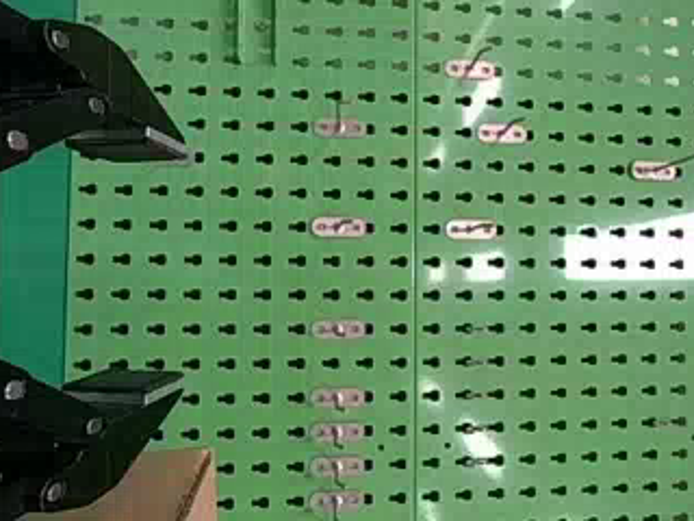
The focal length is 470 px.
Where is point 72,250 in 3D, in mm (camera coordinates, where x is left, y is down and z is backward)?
(430, -15, -767)

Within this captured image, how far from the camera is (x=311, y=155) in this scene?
0.777 meters

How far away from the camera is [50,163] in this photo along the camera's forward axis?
0.759 meters

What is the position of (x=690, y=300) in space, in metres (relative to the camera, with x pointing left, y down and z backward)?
(-0.605, 0.071, -0.774)

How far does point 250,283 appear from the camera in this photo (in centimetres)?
76.7

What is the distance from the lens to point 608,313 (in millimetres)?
772

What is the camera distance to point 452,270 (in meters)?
0.772

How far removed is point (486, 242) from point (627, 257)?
9.99 inches

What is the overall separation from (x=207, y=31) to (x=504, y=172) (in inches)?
21.44

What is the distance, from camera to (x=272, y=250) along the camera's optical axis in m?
0.769

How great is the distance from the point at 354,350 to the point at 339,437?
0.142 m

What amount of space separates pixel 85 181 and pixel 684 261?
1015 mm

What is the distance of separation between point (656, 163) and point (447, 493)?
672 mm

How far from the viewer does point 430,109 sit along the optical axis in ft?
2.570

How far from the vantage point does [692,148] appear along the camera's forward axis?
789mm

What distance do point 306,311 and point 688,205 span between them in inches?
27.33

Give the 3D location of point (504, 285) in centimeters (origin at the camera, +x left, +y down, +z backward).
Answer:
(-26.6, 4.2, -77.2)

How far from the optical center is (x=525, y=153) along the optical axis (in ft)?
2.567
